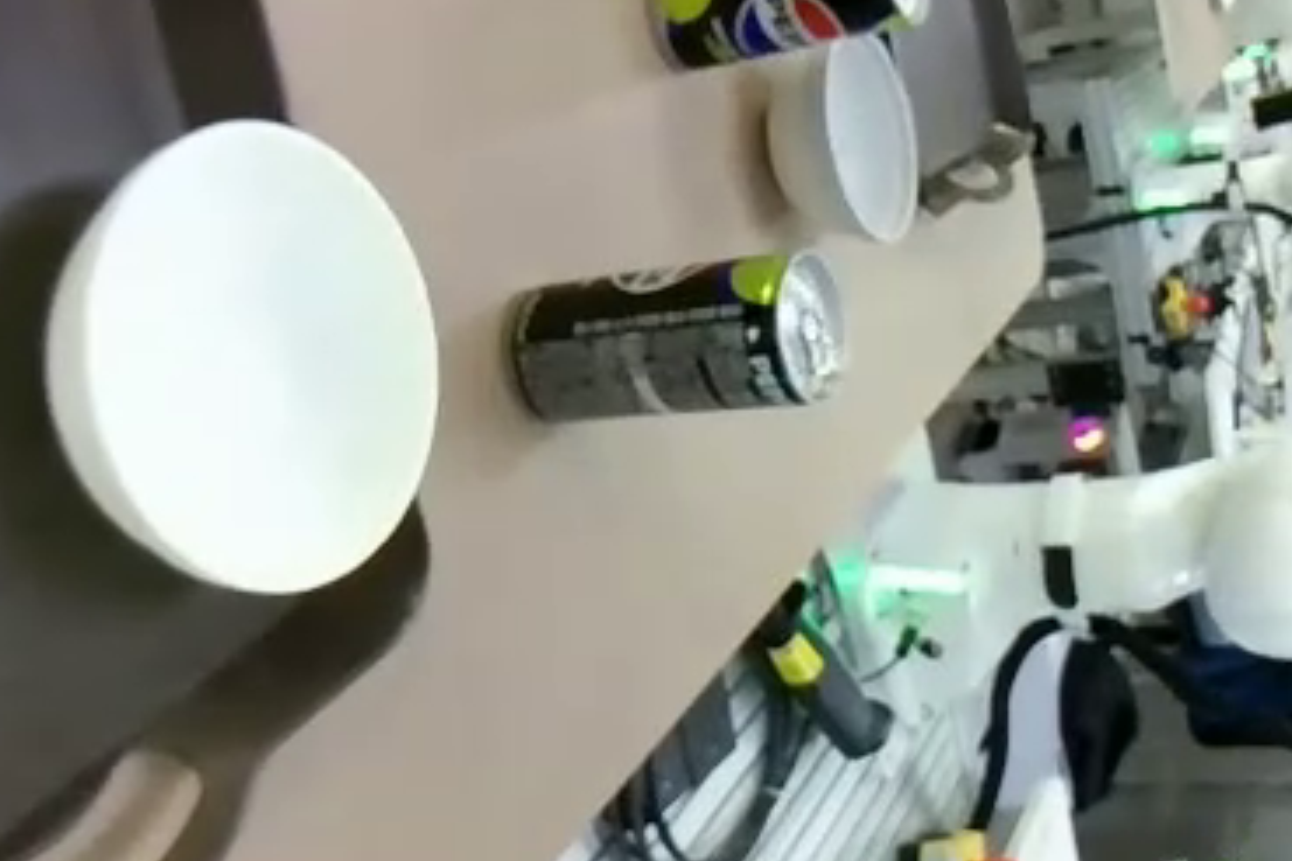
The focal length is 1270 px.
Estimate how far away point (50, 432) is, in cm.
29.4
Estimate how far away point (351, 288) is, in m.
0.329
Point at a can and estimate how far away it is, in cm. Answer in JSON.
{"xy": [719, 334], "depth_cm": 40.8}
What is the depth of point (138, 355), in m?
0.274
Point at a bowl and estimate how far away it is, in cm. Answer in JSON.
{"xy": [239, 316], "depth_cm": 30.4}
